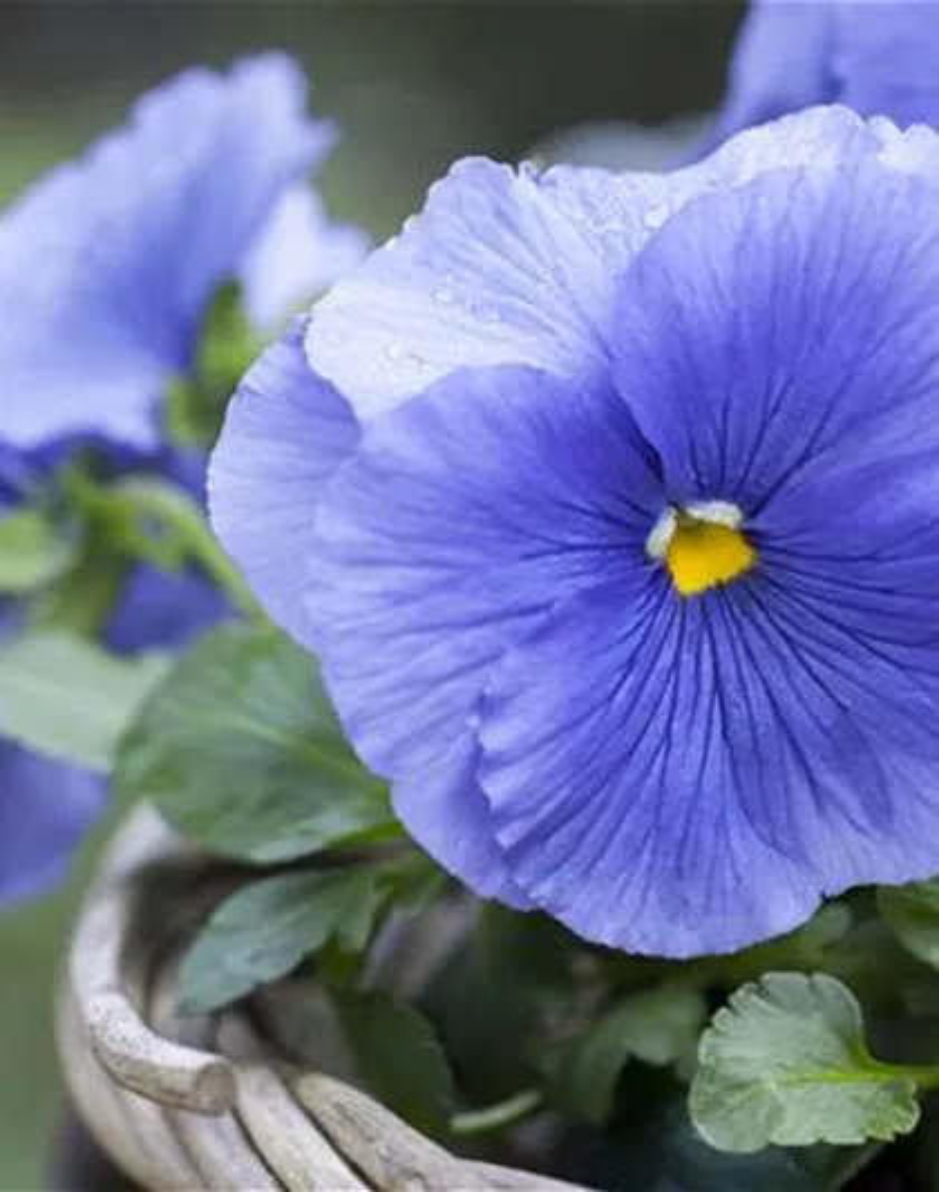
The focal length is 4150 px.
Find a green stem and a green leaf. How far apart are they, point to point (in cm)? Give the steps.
Green stem: pixel (186, 533), depth ≈ 45.6 cm
Green leaf: pixel (251, 752), depth ≈ 41.0 cm
Gap in the image plane ≈ 2.4 cm
Depth gap = 45.6 − 41.0 = 4.6 cm
Distance = √(gap in the image plane² + depth gap²) = √(2.4² + 4.6²) = 5.2 cm
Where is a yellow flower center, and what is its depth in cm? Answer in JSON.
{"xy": [703, 546], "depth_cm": 35.6}
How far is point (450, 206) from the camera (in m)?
0.355
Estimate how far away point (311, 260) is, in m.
0.494
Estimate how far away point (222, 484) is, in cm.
37.4
